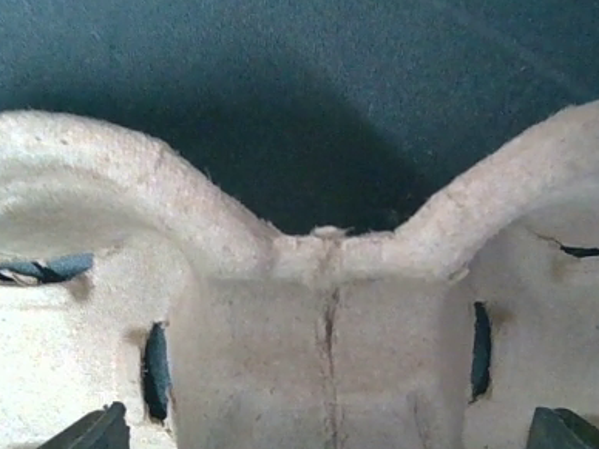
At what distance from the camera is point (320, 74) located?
108 millimetres

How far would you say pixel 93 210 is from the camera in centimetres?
8.1

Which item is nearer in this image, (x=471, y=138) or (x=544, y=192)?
(x=544, y=192)

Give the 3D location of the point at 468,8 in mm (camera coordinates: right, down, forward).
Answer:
(30, -38, 105)

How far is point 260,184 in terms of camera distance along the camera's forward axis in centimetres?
11.3

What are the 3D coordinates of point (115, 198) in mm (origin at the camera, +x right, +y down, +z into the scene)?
(-22, -3, 73)

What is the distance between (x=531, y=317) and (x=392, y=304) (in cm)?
5.2

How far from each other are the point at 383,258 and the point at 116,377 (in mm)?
69

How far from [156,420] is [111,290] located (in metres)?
0.028

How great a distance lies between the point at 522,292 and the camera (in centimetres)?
11.4

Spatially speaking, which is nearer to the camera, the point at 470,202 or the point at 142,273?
the point at 470,202

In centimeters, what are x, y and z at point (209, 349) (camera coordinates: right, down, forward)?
(-1.2, 1.6, 8.0)

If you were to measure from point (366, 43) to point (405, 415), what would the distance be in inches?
2.51

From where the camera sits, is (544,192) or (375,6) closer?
(544,192)

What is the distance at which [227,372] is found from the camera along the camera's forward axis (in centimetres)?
7.8

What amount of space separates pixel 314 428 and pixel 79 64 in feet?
0.245

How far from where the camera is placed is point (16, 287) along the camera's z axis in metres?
0.111

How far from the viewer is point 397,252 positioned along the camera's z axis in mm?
71

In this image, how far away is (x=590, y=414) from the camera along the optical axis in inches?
4.74

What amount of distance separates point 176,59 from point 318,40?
2.5 centimetres

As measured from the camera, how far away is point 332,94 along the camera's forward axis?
0.109 meters
